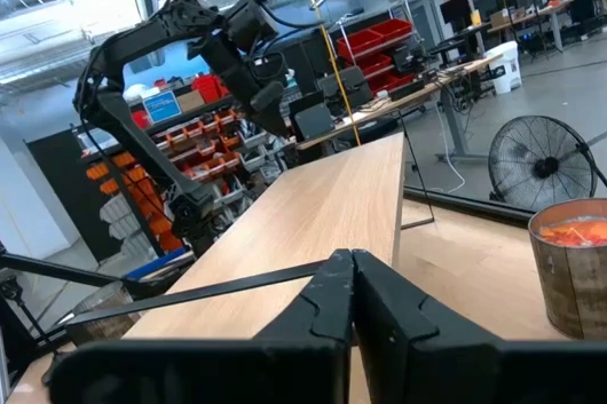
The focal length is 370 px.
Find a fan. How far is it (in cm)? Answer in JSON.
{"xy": [543, 169], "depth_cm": 173.3}
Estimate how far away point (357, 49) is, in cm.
379.7
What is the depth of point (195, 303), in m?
0.28
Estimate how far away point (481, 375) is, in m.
0.04
